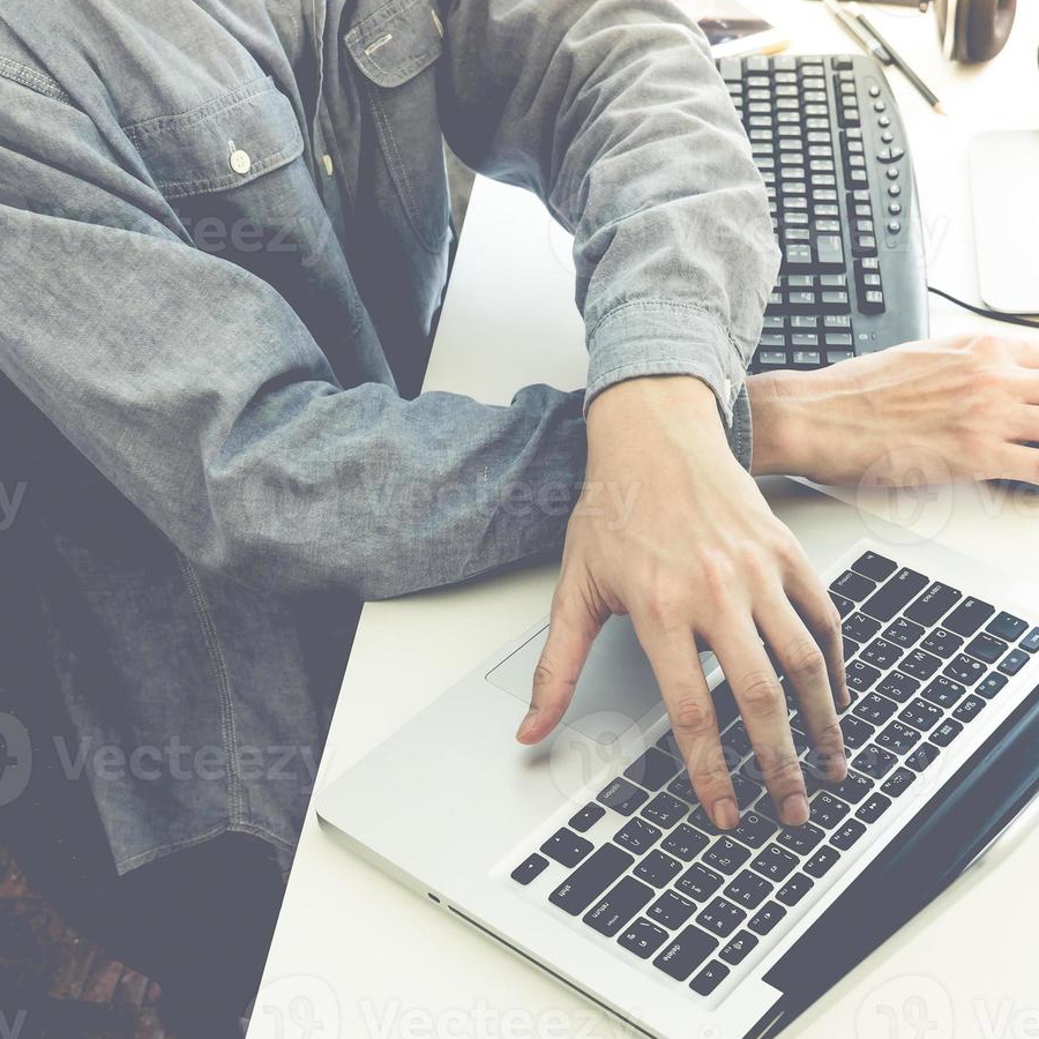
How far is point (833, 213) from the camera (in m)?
0.912
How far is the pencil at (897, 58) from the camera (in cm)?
111.4
